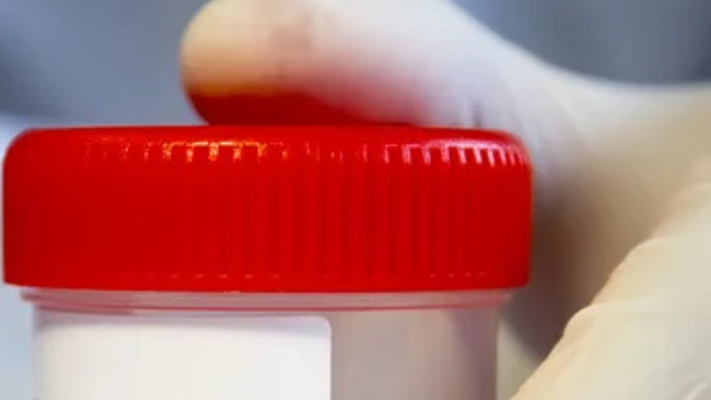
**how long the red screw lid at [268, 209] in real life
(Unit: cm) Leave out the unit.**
6.2

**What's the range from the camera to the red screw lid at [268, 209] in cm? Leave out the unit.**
30.4

